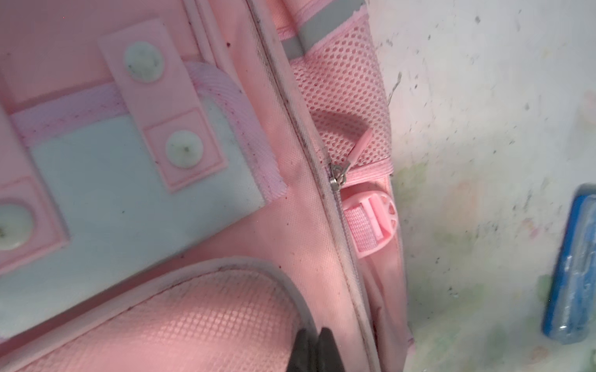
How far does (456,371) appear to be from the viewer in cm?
26.6

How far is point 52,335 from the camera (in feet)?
0.286

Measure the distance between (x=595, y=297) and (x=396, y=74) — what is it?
0.366 metres

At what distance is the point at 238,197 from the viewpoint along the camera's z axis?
0.354ft

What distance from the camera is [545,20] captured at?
0.716ft

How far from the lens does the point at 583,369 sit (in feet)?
1.034

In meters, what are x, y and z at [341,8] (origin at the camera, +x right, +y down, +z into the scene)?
(0.021, -0.078, 0.123)

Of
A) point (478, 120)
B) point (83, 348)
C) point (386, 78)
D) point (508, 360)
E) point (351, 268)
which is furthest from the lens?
point (508, 360)

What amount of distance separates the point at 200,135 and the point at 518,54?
0.272m

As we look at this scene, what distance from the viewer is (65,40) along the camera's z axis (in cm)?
9.6

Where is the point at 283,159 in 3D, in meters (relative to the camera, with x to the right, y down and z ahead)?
(-0.006, -0.011, 0.118)

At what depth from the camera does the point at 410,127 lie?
20.8cm

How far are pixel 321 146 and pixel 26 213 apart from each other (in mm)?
108

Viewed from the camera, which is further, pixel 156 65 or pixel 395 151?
pixel 395 151

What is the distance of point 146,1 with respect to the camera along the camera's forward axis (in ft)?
0.337

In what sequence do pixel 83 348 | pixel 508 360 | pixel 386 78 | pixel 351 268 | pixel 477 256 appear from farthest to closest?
pixel 508 360 > pixel 477 256 > pixel 386 78 > pixel 351 268 > pixel 83 348

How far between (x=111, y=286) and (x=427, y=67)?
23.3 centimetres

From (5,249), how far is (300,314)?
3.83 inches

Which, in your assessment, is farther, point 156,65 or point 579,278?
point 579,278

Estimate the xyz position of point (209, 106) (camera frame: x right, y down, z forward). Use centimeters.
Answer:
(-3.4, -2.8, 10.3)

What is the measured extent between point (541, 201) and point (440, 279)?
0.433ft

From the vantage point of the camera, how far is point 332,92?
0.437 ft

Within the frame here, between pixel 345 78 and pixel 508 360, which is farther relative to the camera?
pixel 508 360
